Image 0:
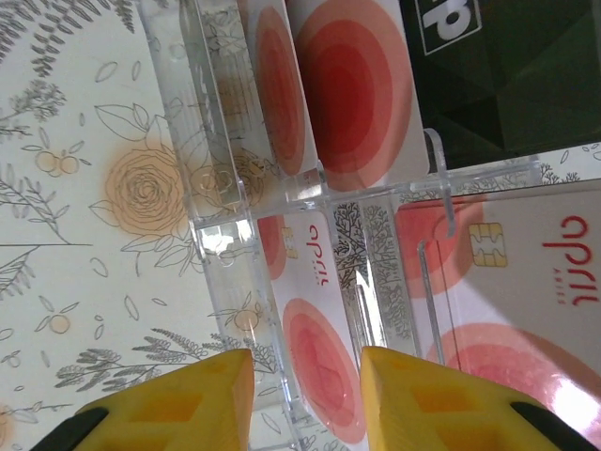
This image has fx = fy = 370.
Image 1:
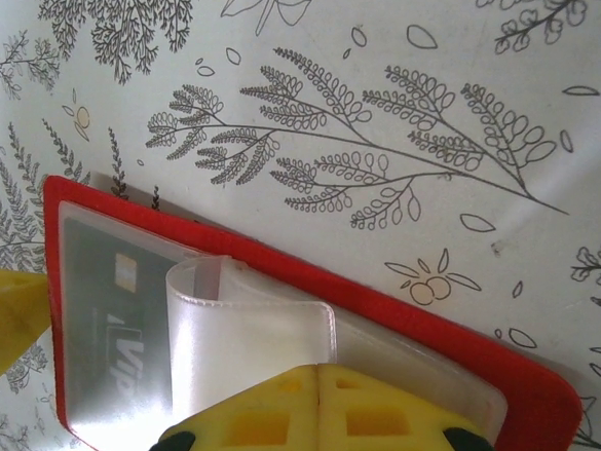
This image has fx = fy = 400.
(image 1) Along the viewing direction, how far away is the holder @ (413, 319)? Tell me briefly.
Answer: Estimated at 8.4 centimeters.
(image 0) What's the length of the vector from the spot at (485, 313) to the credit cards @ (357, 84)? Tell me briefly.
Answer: Close to 6.9 centimeters.
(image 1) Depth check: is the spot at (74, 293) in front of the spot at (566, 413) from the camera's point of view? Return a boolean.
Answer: false
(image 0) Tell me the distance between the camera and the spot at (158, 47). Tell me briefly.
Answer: About 16.8 centimeters from the camera.
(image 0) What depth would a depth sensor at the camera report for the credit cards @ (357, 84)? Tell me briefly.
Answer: Around 9.9 centimeters.
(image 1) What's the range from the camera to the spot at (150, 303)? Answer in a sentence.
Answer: Its depth is about 12.0 centimeters.
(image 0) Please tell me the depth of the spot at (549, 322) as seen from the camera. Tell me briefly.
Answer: Somewhere near 8.2 centimeters.
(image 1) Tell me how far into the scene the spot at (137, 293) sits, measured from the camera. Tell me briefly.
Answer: 12.2 centimeters, roughly.
